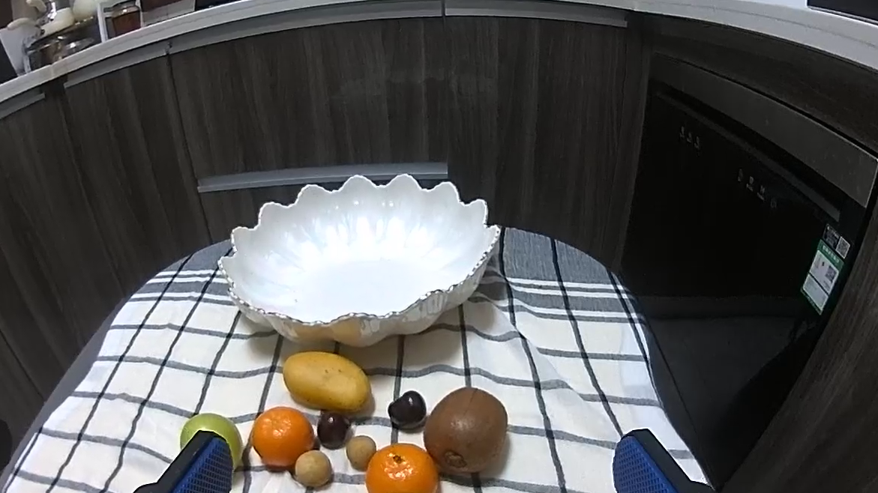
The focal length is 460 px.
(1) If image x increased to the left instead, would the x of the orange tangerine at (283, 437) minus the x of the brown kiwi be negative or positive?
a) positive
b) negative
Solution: a
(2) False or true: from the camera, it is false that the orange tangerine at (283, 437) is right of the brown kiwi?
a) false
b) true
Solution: b
